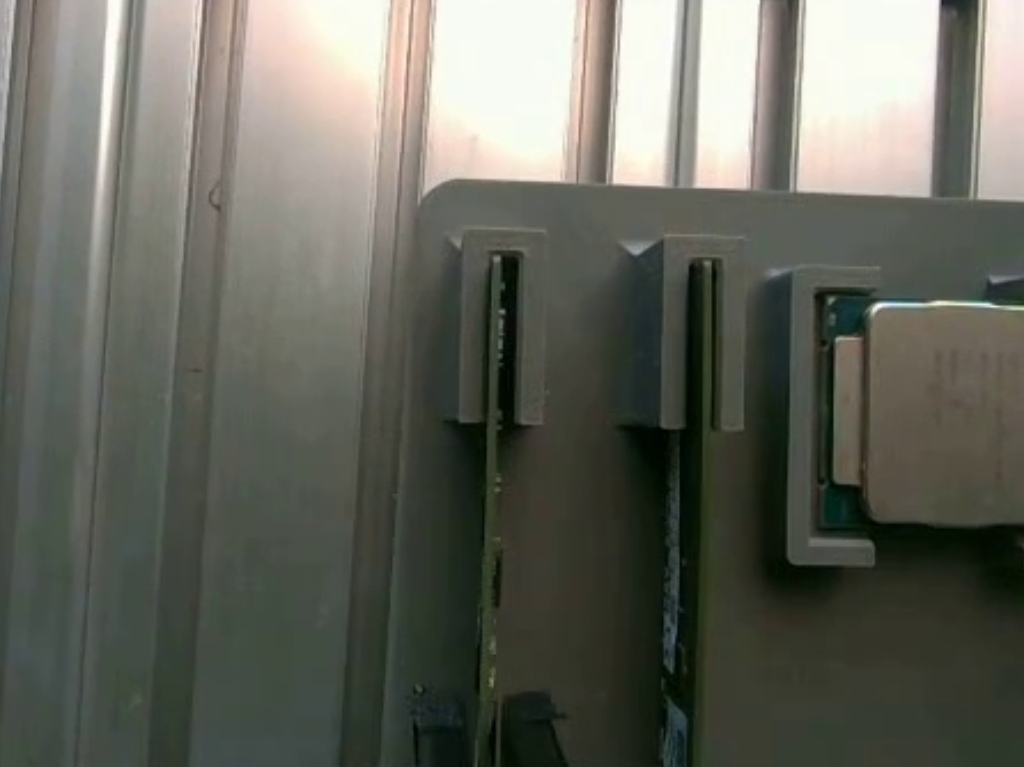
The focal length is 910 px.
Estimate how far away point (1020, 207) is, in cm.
19.0
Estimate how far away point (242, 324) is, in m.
0.190
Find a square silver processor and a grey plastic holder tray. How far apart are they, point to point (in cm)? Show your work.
Square silver processor: at (958, 373), depth ≈ 17.2 cm
Grey plastic holder tray: at (953, 699), depth ≈ 18.5 cm
Difference across the image ≈ 6.8 cm
Depth difference = 18.5 − 17.2 = 1.3 cm
Distance = √(difference across the image² + depth difference²) = √(6.8² + 1.3²) = 6.9 cm
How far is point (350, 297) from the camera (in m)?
0.190
